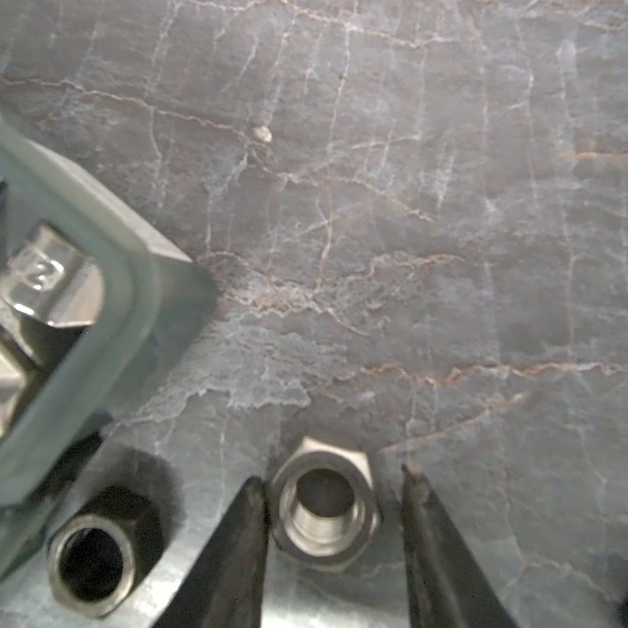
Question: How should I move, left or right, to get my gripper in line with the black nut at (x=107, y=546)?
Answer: Left, no doubt.

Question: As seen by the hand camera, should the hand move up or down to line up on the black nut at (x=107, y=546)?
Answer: Looks like down.

